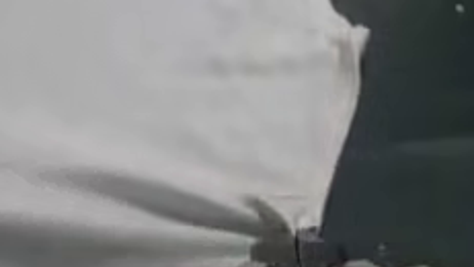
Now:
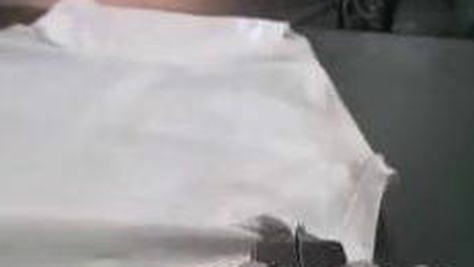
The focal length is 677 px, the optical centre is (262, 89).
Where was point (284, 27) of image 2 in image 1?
out of view
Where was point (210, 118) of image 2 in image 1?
out of view
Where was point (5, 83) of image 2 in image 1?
out of view
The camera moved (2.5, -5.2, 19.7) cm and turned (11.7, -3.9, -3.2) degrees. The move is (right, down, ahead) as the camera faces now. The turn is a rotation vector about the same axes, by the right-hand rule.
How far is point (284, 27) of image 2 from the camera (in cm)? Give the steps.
Match in image 1: out of view, so can't triangulate
Depth by eye: about 52.1 cm
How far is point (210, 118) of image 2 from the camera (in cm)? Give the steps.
Match in image 1: out of view, so can't triangulate
Depth by eye: about 39.0 cm
